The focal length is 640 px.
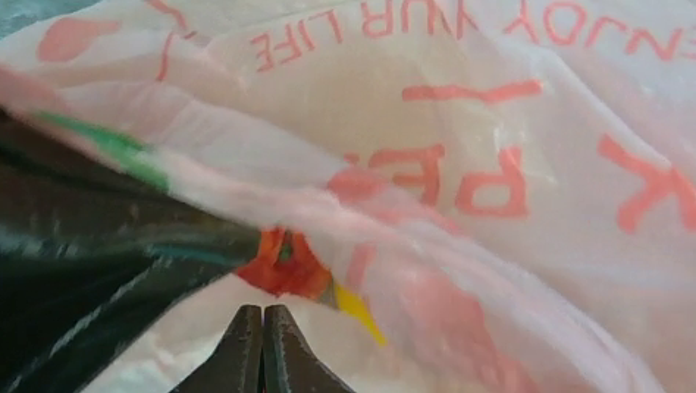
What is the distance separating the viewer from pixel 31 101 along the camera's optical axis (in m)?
0.13

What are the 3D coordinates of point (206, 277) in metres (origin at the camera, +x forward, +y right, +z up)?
(0.163, -0.037, -0.021)

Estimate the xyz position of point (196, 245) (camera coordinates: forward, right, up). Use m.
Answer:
(0.149, -0.037, -0.012)

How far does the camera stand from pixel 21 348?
0.12 meters

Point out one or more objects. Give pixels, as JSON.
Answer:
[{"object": "bag", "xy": [561, 156]}]

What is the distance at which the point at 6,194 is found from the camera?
96mm

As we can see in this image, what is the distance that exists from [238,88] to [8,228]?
68mm

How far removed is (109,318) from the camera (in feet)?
0.46

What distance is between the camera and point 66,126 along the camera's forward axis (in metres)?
0.13

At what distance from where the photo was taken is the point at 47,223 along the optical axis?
4.00 inches

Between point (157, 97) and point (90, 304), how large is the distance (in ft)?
0.16

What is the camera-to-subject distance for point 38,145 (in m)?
0.12

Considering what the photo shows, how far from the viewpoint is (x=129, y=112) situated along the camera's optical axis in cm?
14.5
